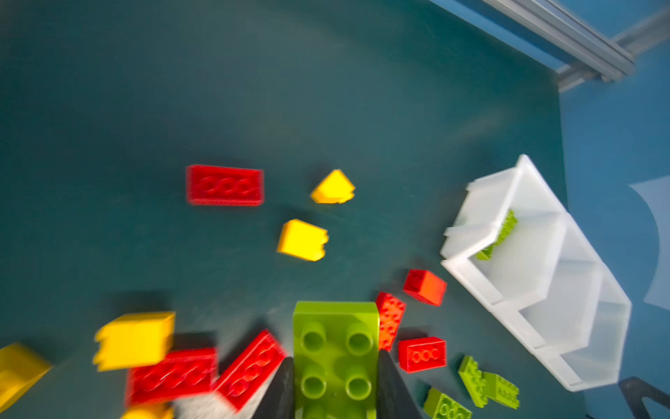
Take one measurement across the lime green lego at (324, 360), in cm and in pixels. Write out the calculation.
Real span ≈ 3.0 cm
Endpoints: (294, 360), (377, 360)
Apparent span = 377 - 294 = 83 px
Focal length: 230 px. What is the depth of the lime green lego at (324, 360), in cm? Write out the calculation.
Depth = focal length · real span / apparent span = 230 · 3.0 / 83 = 8.3 cm
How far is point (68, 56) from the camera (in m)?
0.210
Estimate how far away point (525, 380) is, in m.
0.419
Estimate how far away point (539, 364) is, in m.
0.437
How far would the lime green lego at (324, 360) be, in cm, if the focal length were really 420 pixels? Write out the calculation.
Depth = focal length · real span / apparent span = 420 · 3.0 / 83 = 15.2 cm
